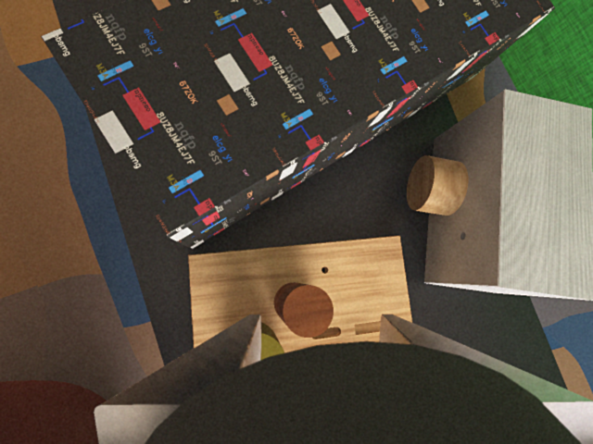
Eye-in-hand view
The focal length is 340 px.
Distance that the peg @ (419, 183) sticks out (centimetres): 2.2
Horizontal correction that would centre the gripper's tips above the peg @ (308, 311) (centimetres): 0.6
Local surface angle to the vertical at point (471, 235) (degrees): 0
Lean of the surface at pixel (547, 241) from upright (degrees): 90
